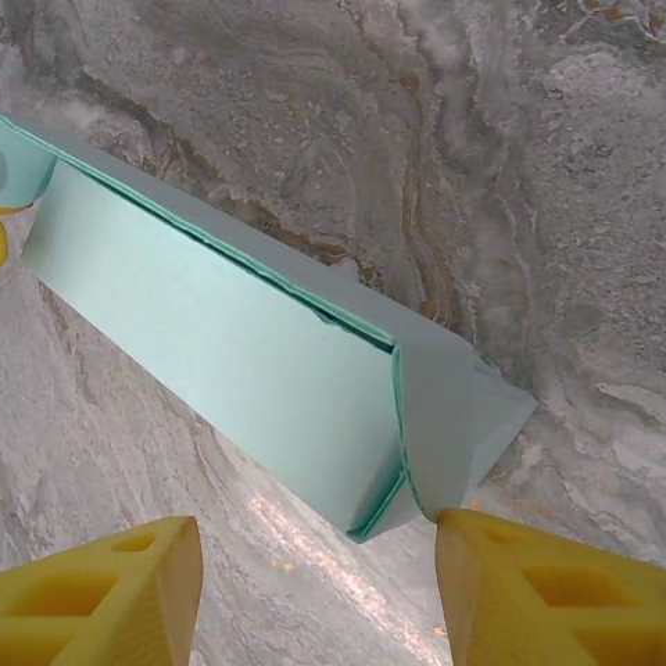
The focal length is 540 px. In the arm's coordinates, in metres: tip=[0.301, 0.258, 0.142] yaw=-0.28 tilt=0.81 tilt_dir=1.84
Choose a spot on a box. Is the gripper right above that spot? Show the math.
Box: pixel (215, 347)
Where the gripper would land: (370, 523)
Error right in the picture ≈ -0.037 m
Error up in the picture ≈ 0.040 m
Picture right, in the arm's axes = (cos(yaw), sin(yaw)) = (cos(-0.28), sin(-0.28)) = (0.961, -0.276)
Picture up, in the arm's axes = (-sin(yaw), cos(yaw)) = (0.276, 0.961)
Move = error right × picture right + error up × picture up = -0.037 × (0.961, -0.276) + 0.040 × (0.276, 0.961) = (-0.025, 0.049) m
Goal = tip + move = (0.301, 0.258) + (-0.025, 0.049) = (0.276, 0.307) m
Length of the move = √((-0.025)² + 0.049²) = 0.055 m
Lined up (within 0.02 m)? 0.055 ≥ 0.02, so no
